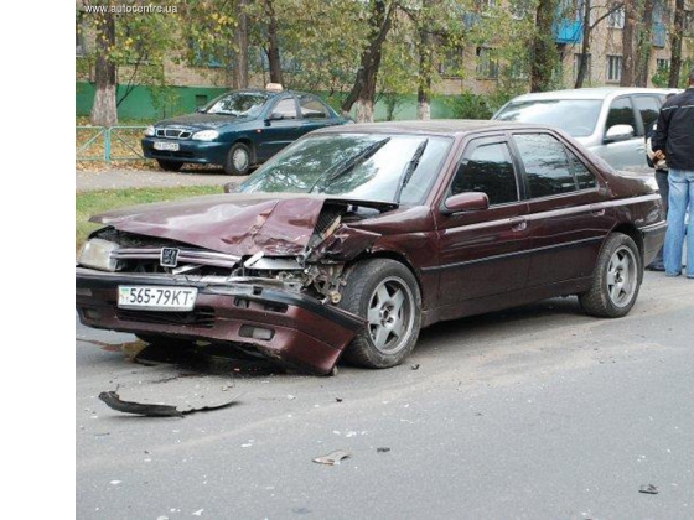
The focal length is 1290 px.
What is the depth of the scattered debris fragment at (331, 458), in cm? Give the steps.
Opposite edges: (317, 464), (350, 453)
True size ≈ 15.8 cm
Size in pixels = √((350 − 317)² + (464 − 453)²) = 35 px
Depth = focal length × true size / size in pixels = 1290 × 15.8 / 35 = 582.3 cm
